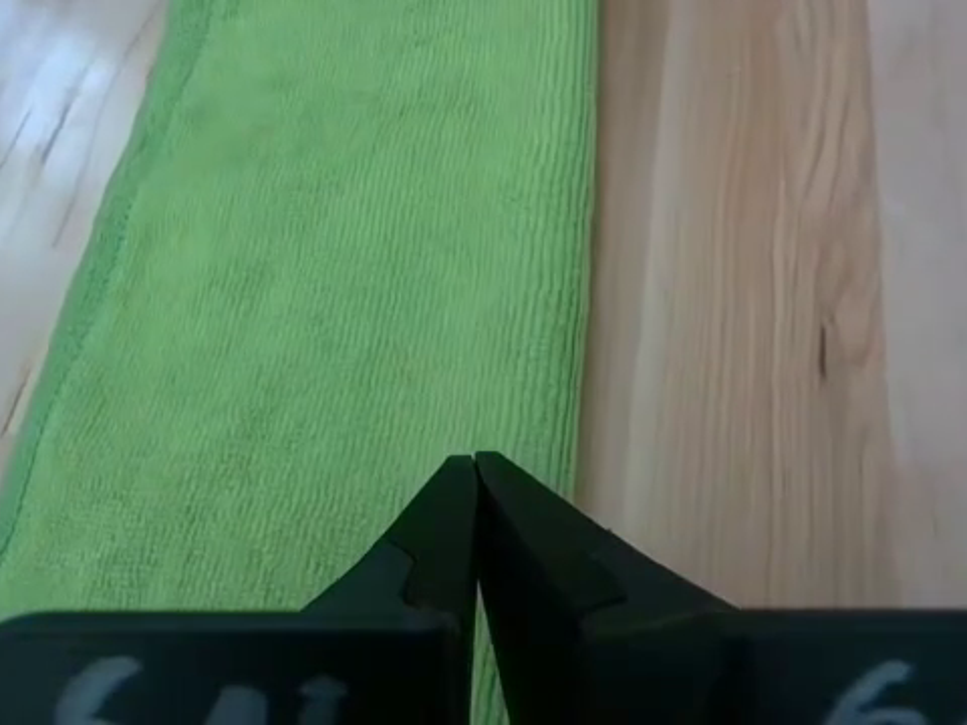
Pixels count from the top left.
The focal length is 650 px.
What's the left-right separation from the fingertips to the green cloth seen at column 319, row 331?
3.2 cm to the left
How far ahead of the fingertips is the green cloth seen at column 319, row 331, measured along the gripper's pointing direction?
5.8 cm
